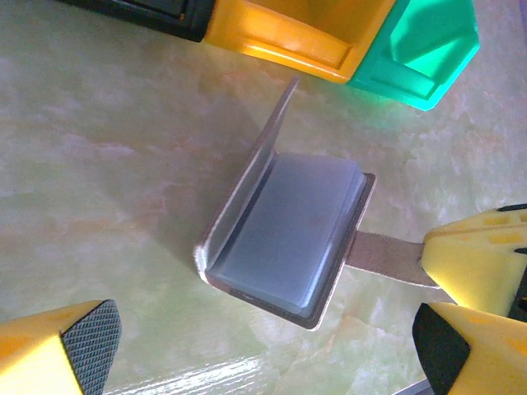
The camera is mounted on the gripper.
> What forward distance along the tool axis separates the fingertips from the silvery-grey card at <288, 222>?
(A) 8.7 centimeters (B) 4.4 centimeters
(A) 8.7 centimeters
> Can you confirm the silvery-grey card at <288, 222> lies to the right of the end effector?
(A) Yes (B) No
(A) Yes
